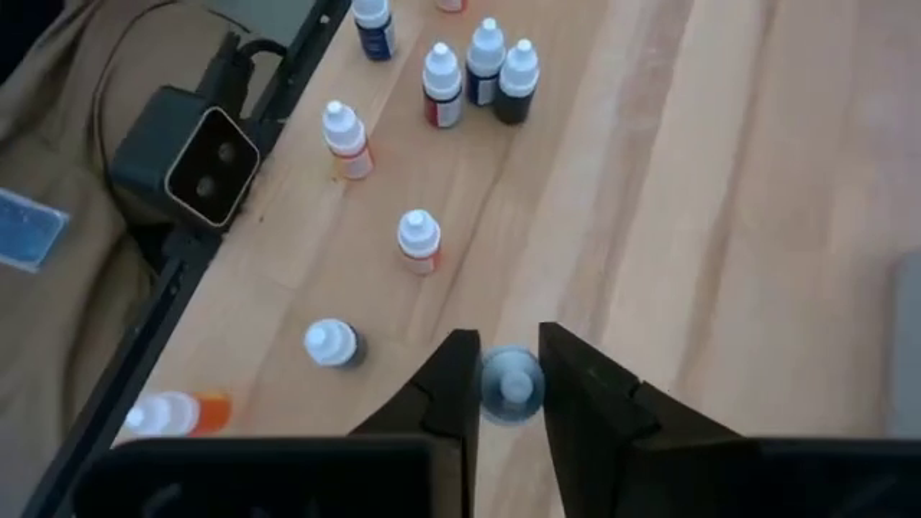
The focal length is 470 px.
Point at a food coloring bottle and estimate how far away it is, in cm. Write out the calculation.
Location: (510, 380)
Edge pixels: (513, 346), (513, 423)
Apparent size = 423 - 346 = 77 px
True size ≈ 1.6 cm
Distance = focal length · true size / apparent size = 470 · 1.6 / 77 = 9.8 cm
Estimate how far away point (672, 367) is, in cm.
21.1
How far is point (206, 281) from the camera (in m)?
0.218
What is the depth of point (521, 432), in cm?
20.2
